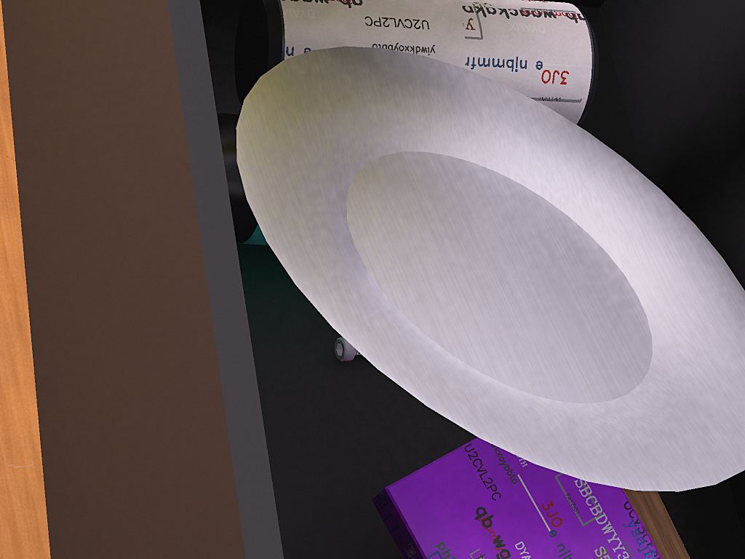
Q1. Depth check: is the point at x=235, y=319 in front of the point at x=607, y=287 from the camera's point of view?
A1. Yes.

Q2. how far away is the point at x=607, y=287 from the plate at x=500, y=266
A2. 46mm.

Q3. How far is the plate at x=500, y=266 from me, looking through this camera?
A3. 658mm.

